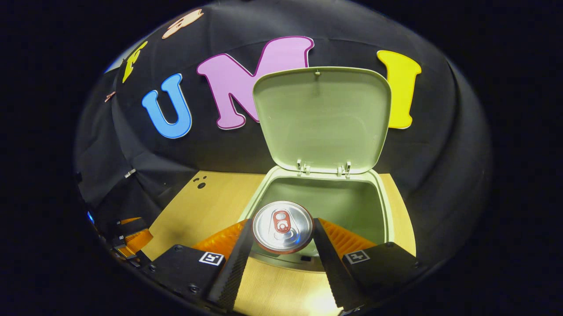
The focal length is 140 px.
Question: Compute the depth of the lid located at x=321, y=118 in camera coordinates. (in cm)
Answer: 18.0 cm.

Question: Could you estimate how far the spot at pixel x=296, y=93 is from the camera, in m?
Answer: 0.164 m.

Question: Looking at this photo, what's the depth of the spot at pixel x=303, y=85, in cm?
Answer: 15.3 cm.

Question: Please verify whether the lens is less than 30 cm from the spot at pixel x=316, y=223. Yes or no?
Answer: Yes.

